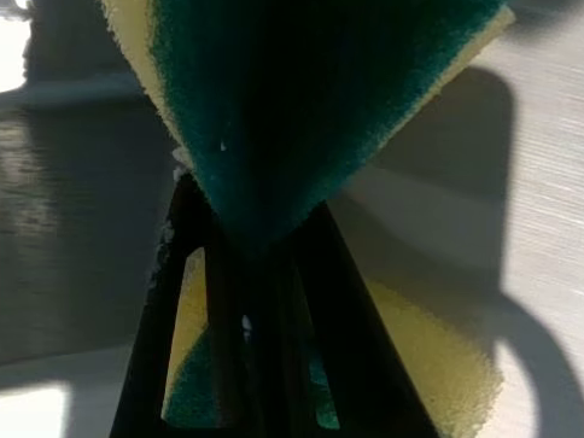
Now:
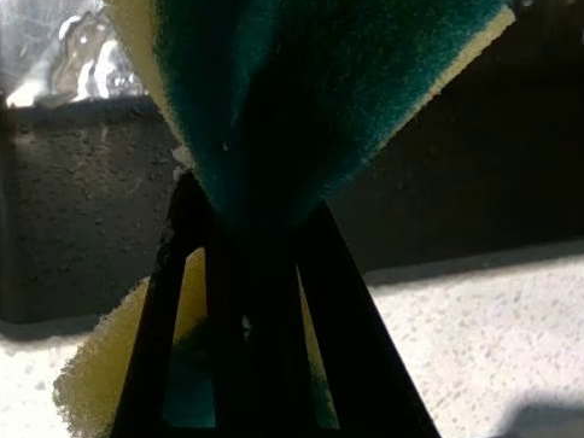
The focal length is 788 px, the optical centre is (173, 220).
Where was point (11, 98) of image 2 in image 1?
out of view
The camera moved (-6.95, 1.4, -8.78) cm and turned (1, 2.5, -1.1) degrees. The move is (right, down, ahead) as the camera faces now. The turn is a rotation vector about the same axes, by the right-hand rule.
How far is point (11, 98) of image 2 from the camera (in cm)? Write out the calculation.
Same point in image 1: out of view, so can't triangulate
Depth ≈ 46.3 cm
